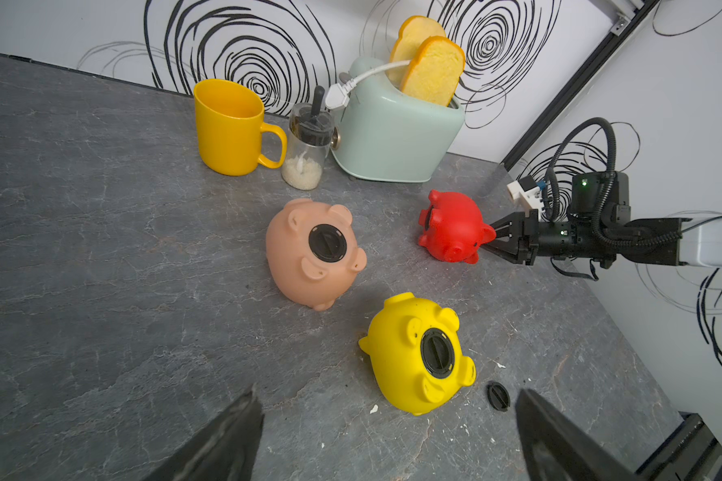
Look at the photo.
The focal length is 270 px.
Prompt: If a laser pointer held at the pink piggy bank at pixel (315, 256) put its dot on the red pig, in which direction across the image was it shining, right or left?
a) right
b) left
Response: a

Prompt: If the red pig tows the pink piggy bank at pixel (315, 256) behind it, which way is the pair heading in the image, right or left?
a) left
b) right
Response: b

